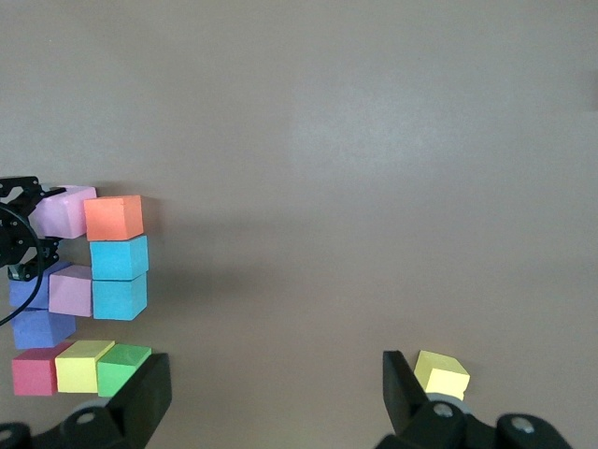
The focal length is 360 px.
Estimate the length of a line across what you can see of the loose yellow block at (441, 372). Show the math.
Real size ≈ 6.7 cm
Opposite edges: (437, 393), (446, 355)
Size in pixels = √((446 − 437)² + (393 − 355)²) = 39 px
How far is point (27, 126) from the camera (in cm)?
56.7
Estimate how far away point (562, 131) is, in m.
0.561
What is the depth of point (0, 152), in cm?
57.3
